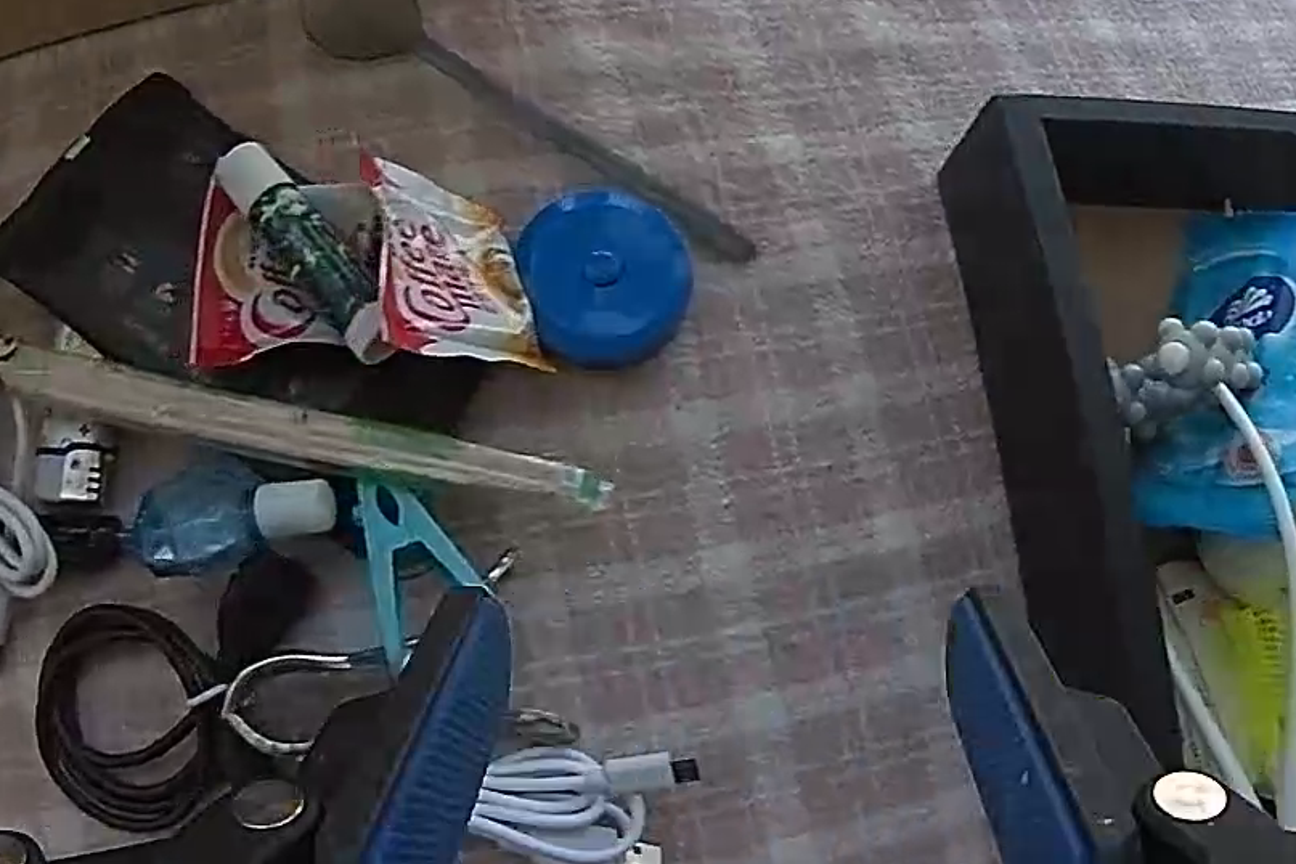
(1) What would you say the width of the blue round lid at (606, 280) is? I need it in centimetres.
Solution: 4.2 centimetres.
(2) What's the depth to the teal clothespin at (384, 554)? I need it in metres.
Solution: 0.209 metres.
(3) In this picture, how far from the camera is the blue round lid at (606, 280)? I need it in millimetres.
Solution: 242 millimetres.
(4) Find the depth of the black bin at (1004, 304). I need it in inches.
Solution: 9.9 inches.
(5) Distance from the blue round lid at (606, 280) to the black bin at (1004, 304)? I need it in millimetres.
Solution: 103 millimetres.
